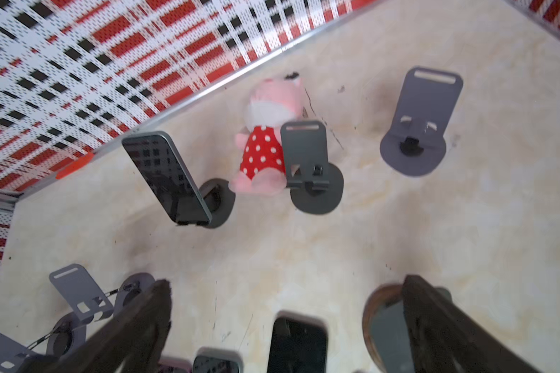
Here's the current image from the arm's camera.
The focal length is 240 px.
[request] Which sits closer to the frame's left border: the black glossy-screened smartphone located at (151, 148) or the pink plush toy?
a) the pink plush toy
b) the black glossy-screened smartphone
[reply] b
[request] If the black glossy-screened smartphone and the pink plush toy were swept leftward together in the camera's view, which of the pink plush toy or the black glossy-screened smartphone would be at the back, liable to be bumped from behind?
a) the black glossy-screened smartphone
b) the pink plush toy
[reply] b
